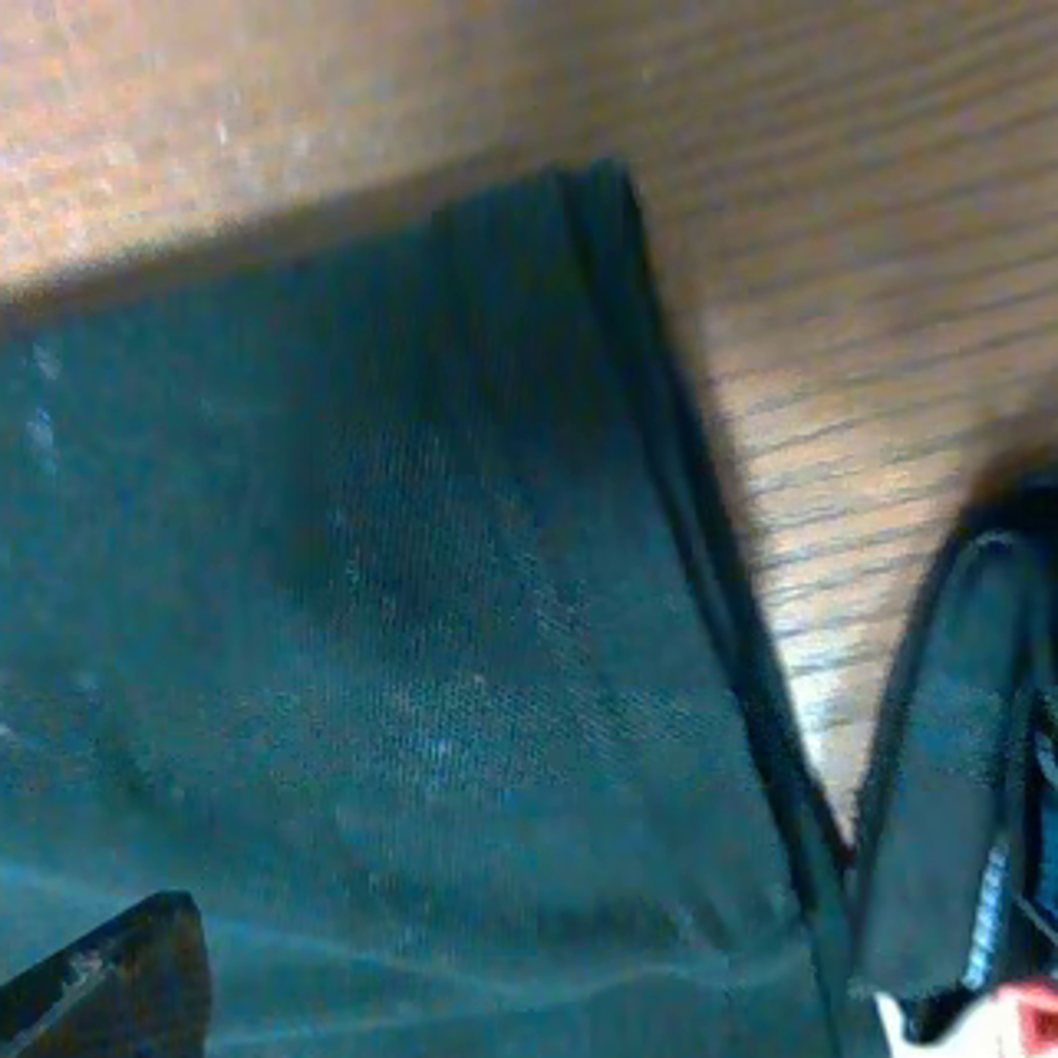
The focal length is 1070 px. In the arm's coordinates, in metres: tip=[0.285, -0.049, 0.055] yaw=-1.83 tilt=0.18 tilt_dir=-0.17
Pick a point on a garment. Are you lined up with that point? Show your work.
Garment: pixel (222, 598)
Going straight down, the gripper lands at: (642, 711)
Offset right in the image ≈ -0.062 m
Offset up in the image ≈ 0.017 m
Image right, in the arm's axes = (cos(yaw), sin(yaw)) = (cos(-1.83), sin(-1.83)) = (-0.256, -0.967)
Image up, in the arm's axes = (-sin(yaw), cos(yaw)) = (0.967, -0.256)
Move = offset right × image right + offset up × image up = -0.062 × (-0.256, -0.967) + 0.017 × (0.967, -0.256) = (0.032, 0.056) m
New position = tip + move = (0.285, -0.049) + (0.032, 0.056) = (0.317, 0.007) m
Distance to move = √(0.032² + 0.056²) = 0.064 m
Lined up (within 0.02 m)? 0.064 ≥ 0.02, so no
